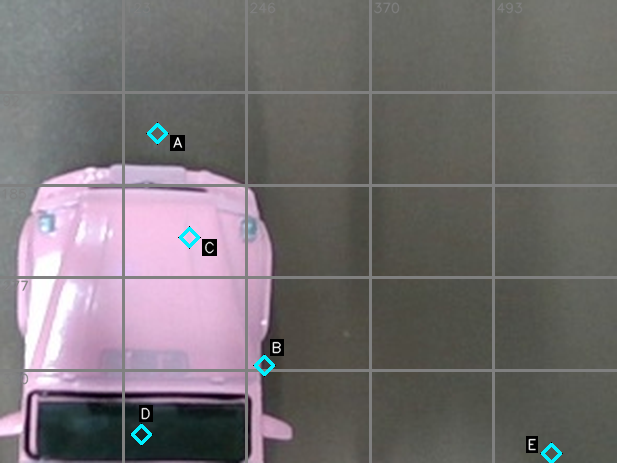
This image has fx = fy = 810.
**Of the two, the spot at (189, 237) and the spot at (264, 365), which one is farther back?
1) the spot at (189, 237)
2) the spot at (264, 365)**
2)

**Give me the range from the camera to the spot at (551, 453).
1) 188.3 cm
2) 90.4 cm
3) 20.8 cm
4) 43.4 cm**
3)

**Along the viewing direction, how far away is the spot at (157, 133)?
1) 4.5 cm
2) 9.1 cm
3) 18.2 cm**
3)

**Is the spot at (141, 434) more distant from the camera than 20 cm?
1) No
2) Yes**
1)

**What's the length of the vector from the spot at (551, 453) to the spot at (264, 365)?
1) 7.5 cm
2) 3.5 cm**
1)

